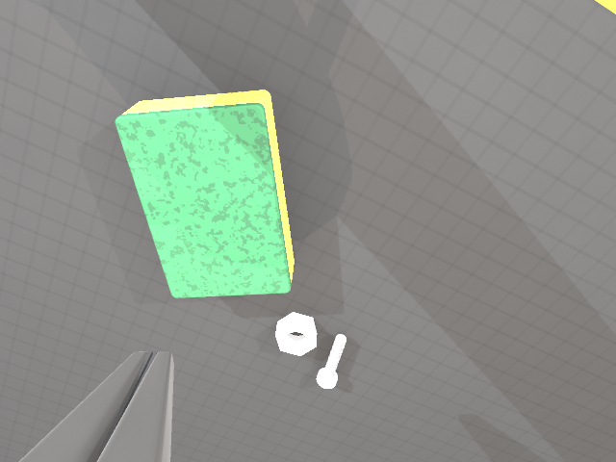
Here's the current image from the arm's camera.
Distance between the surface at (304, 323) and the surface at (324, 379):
5.3 cm
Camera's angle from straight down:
31 degrees
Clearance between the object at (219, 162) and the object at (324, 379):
6.4 cm
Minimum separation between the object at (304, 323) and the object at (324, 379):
1.2 cm
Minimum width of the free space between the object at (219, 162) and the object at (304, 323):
4.0 cm
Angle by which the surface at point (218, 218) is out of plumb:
90 degrees
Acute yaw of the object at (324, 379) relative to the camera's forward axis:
8 degrees
